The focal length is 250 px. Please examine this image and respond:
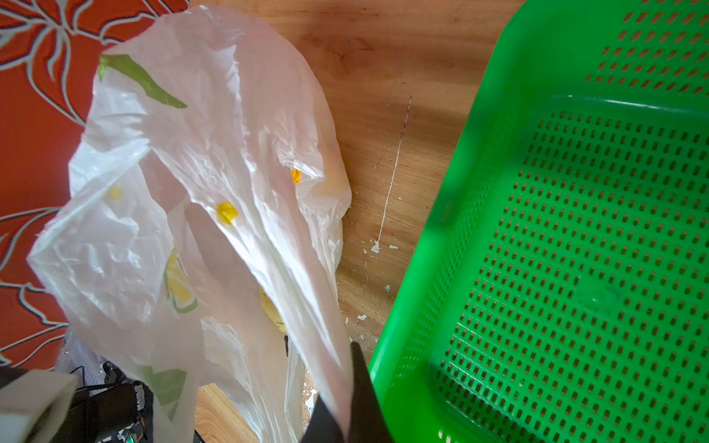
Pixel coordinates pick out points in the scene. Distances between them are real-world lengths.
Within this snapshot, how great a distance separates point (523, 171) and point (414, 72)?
164 mm

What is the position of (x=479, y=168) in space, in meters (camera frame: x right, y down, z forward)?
(0.094, -0.031, 0.176)

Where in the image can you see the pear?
(273, 311)

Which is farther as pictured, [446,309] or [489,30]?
[489,30]

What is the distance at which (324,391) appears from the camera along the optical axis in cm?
7.2

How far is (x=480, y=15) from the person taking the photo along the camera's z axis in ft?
0.90

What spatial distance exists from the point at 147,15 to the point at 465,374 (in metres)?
0.81

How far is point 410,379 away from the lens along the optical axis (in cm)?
21.2

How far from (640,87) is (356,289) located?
0.951ft

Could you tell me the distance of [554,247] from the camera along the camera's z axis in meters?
0.20

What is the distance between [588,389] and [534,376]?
31 mm

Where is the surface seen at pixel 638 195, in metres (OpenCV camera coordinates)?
(0.220, -0.015, 0.186)

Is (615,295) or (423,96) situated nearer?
(615,295)

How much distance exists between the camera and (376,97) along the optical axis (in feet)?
1.03

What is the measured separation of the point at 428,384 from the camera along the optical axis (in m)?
0.23

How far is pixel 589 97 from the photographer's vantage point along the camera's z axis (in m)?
0.21

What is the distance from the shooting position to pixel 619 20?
6.28 inches

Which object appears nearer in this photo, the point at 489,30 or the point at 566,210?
the point at 566,210
